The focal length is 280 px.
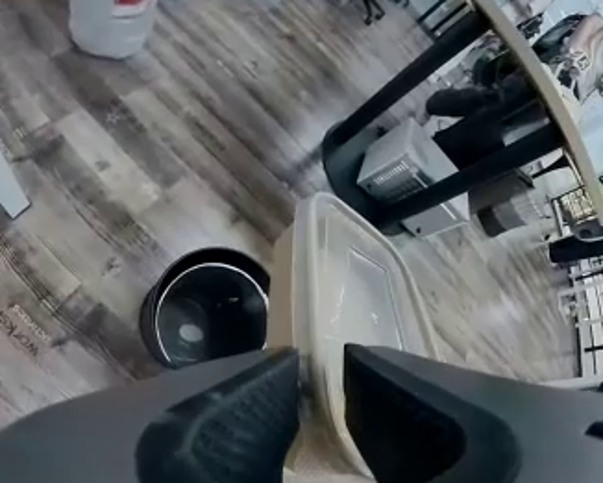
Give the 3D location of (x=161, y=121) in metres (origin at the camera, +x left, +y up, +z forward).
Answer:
(0.437, 0.362, 0.785)

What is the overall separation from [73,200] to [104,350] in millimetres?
363

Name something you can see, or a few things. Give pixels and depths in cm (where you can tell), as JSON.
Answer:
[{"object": "container", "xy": [350, 287]}, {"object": "bin", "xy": [206, 306], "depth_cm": 67.8}]

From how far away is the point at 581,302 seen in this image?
3.344 metres

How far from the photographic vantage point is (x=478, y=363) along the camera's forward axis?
134.8cm

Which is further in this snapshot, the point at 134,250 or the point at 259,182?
the point at 259,182

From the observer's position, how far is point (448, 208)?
3.578 feet

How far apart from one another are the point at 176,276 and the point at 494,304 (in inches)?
78.06

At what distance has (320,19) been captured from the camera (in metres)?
1.608

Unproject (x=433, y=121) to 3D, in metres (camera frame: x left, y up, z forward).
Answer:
(-0.938, 0.848, 1.770)

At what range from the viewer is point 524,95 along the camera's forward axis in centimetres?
90.2

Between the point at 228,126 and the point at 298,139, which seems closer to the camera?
the point at 228,126

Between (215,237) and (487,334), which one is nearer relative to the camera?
(215,237)

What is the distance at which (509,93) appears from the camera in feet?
3.119

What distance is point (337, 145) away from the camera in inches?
47.11

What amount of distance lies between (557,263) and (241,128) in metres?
4.930

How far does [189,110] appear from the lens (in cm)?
84.9

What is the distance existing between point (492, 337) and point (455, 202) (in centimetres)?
104.9
